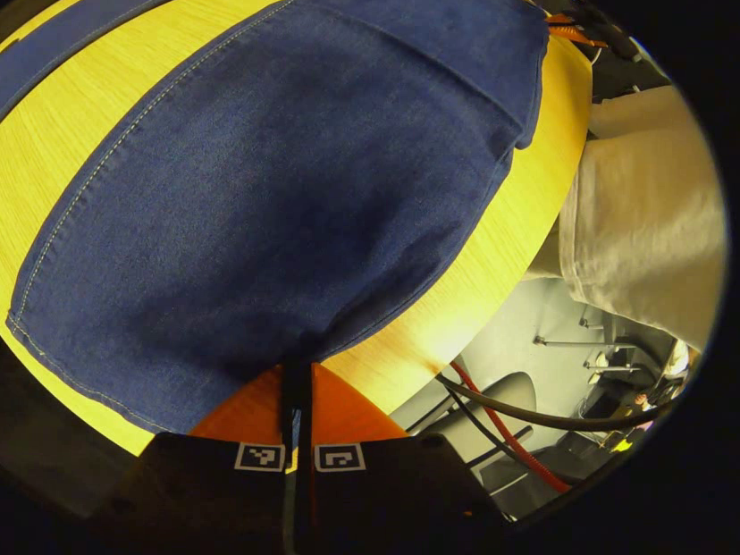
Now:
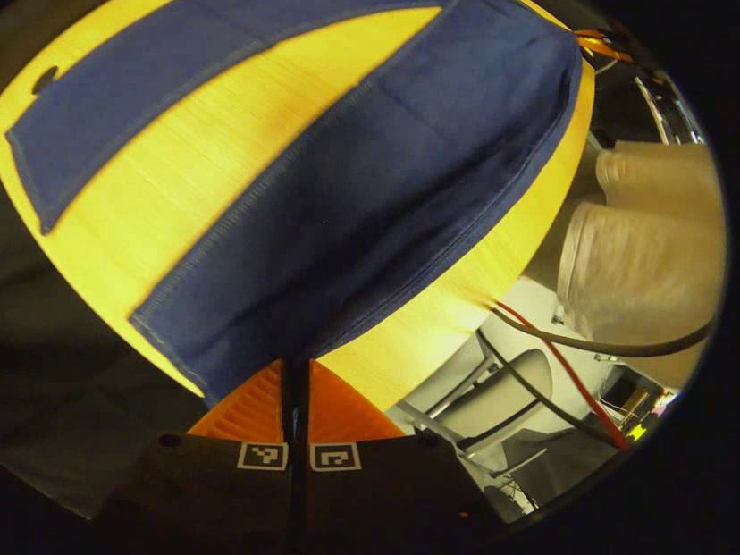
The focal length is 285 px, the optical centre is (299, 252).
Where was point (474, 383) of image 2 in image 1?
[448, 409]
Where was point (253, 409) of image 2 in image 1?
on the gripper
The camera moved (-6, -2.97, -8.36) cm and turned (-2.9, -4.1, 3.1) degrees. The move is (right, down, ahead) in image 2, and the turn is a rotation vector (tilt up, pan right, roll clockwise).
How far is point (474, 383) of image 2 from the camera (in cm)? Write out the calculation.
Match in image 1: (448, 409)
Lens distortion: too large to triangulate
Estimated depth ≈ 56.2 cm
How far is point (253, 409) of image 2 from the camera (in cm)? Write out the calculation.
Match in image 1: it moves with the camera, so can't triangulate
Estimated depth ≈ 9.1 cm
